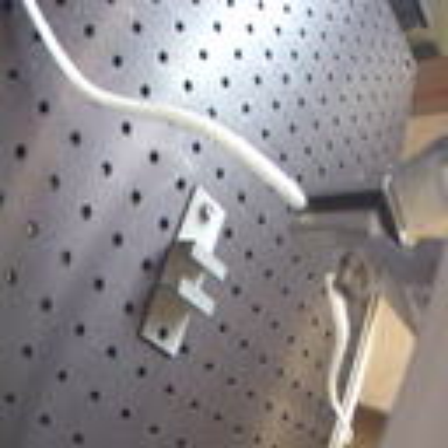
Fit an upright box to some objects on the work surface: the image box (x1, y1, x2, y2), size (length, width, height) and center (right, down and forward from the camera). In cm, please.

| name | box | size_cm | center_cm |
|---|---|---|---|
| metal bracket | [140, 189, 228, 357] | [8.8, 3.2, 2.9] | [-2.1, 2.6, 24.8] |

